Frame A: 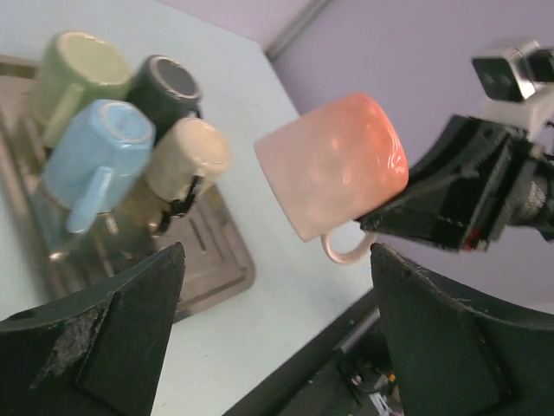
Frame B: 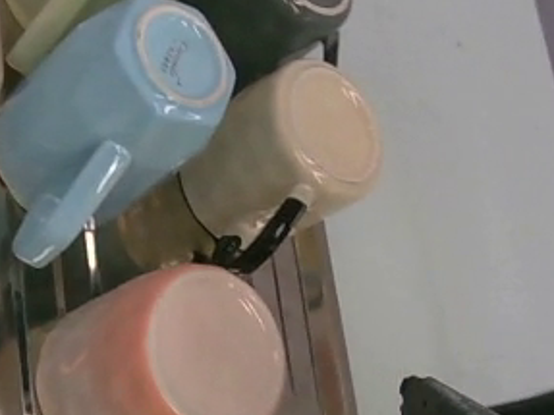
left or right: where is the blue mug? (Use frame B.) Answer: left
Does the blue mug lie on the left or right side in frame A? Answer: left
